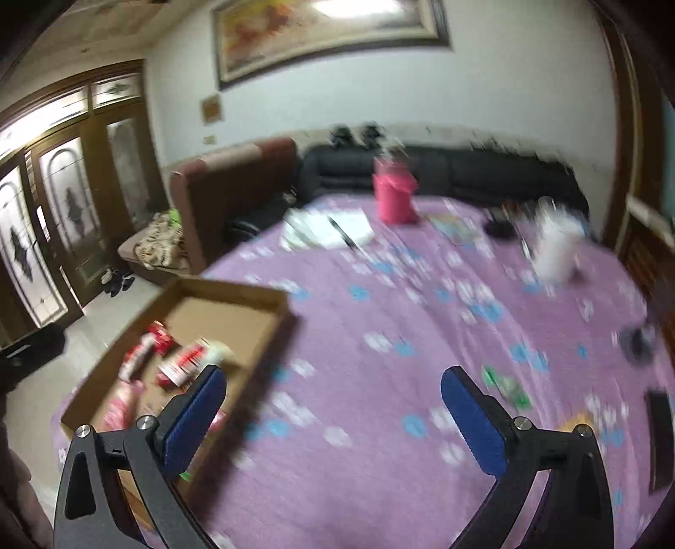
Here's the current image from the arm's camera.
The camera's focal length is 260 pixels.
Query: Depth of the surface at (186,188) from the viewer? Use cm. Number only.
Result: 106.8
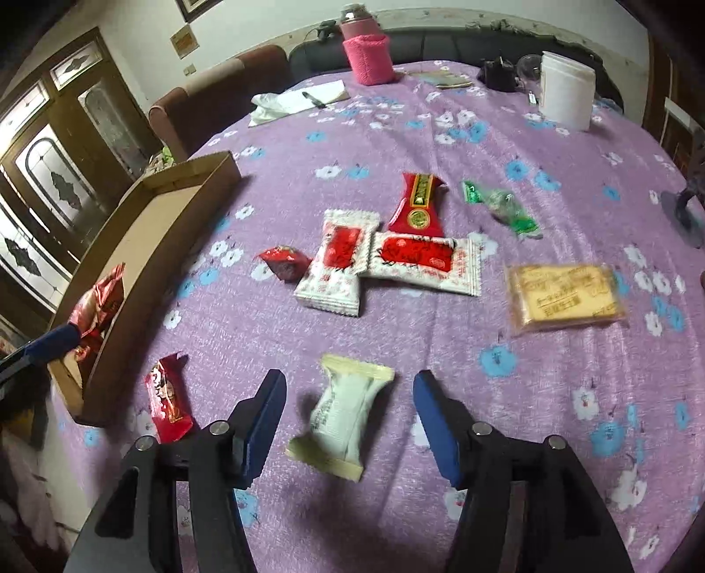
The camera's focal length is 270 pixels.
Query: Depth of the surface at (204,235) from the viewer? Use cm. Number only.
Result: 23.3
